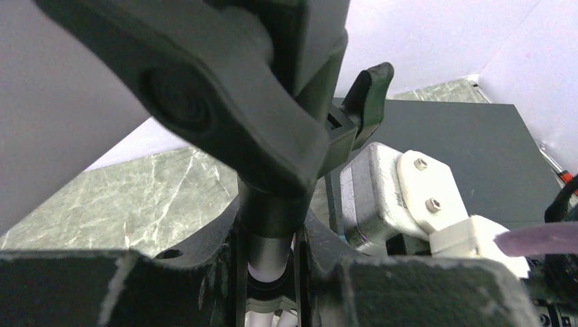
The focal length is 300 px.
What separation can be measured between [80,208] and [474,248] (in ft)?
1.835

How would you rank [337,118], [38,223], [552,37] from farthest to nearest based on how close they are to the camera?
[552,37]
[38,223]
[337,118]

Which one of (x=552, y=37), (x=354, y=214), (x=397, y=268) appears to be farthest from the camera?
(x=552, y=37)

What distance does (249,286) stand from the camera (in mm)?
127

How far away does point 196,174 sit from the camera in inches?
20.96

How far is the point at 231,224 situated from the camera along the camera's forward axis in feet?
0.330

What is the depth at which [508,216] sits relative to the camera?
1.659 feet

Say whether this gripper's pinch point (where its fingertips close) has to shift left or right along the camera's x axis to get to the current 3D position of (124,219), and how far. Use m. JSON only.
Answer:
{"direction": "left", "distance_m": 0.262}

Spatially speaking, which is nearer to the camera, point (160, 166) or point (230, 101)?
point (230, 101)

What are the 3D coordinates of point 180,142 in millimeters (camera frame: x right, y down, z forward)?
(-202, -44, 552)

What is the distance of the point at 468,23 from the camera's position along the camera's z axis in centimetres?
57.4

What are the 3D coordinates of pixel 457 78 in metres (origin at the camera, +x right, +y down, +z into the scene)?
(0.431, -0.222, 0.741)

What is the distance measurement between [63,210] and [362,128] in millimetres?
551

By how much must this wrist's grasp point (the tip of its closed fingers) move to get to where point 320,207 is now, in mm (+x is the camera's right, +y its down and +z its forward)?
(64, 57, 374)

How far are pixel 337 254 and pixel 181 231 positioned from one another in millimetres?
450

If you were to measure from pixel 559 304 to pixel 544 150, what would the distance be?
696mm

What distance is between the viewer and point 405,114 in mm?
599

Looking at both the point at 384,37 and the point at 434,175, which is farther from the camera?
the point at 384,37

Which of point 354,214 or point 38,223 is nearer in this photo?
point 354,214

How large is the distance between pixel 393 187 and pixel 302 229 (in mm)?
39

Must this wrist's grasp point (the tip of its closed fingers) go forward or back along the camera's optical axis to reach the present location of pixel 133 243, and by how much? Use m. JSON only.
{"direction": "forward", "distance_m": 0.310}

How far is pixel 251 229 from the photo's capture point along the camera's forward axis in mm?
103

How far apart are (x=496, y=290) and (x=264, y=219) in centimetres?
7.1

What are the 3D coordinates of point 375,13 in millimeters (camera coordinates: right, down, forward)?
(139, -244, 468)

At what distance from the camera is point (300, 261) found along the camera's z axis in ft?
0.318

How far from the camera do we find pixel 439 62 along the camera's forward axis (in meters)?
0.651

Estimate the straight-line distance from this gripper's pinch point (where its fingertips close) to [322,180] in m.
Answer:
0.410
